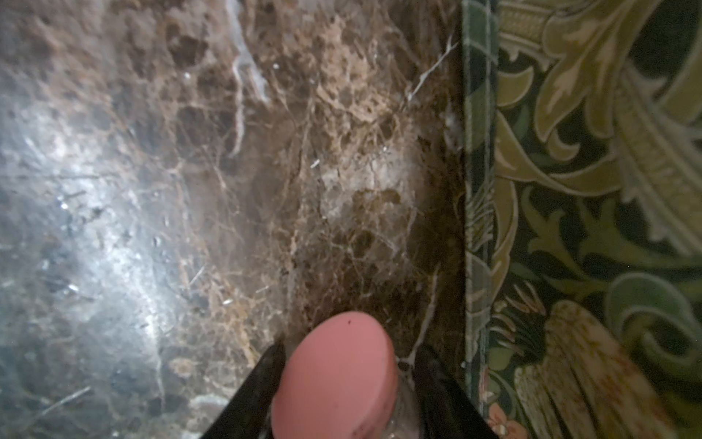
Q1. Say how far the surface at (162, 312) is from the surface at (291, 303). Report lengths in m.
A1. roughly 0.042 m

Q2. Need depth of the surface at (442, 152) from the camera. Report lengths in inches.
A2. 3.8 in.

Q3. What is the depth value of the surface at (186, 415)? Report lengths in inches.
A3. Close to 3.7 in.

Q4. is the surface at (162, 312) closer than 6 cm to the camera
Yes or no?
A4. no

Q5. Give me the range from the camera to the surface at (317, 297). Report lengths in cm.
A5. Depth: 9.6 cm.

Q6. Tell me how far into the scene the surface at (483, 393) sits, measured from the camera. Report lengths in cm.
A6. That's 12.7 cm.

